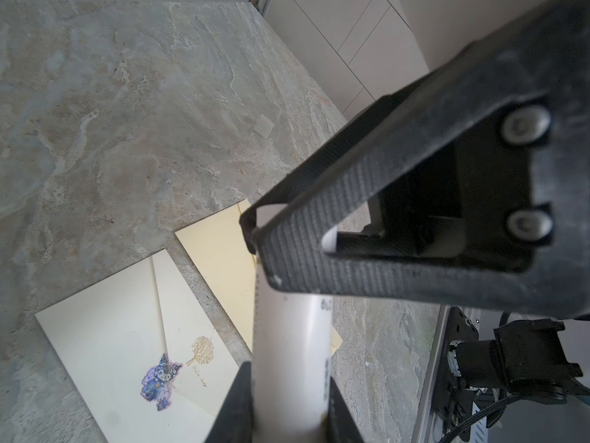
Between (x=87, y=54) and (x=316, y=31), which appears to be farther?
(x=316, y=31)

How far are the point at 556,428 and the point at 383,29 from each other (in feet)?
2.73

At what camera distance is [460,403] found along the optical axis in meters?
0.38

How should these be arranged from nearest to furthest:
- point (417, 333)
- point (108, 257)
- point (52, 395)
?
point (52, 395) < point (108, 257) < point (417, 333)

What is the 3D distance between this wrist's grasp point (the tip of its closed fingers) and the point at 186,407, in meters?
0.18

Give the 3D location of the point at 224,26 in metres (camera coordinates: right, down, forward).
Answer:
(-0.139, -0.350, 0.491)

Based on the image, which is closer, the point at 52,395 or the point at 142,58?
the point at 52,395

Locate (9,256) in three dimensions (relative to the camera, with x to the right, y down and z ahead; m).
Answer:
(-0.238, 0.026, 0.188)

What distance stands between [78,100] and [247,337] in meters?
0.32

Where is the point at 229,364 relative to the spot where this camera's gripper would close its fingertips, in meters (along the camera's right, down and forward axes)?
(-0.061, 0.082, 0.152)

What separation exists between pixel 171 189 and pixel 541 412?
30.69 inches

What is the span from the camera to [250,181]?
362 millimetres

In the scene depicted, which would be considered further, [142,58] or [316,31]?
[316,31]

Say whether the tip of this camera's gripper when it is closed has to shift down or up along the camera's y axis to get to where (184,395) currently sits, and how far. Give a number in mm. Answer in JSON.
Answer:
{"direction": "down", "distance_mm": 92}

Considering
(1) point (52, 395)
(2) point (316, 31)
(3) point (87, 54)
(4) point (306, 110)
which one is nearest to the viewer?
(1) point (52, 395)

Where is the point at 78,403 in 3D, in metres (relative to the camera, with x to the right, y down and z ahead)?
(-0.168, 0.132, 0.174)

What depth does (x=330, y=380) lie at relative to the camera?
0.266 feet

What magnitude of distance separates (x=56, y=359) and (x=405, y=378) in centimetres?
41.5

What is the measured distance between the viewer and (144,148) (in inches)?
11.60

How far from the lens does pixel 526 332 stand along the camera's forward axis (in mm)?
343

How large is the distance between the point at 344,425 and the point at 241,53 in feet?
1.83

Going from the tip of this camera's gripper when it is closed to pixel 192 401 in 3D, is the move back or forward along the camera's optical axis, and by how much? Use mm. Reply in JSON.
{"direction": "forward", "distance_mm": 122}

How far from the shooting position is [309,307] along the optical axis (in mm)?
68

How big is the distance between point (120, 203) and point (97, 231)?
0.04 m

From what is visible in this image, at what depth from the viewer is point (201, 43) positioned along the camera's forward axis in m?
0.43

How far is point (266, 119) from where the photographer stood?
0.42 metres

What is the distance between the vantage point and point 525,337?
34.2 centimetres
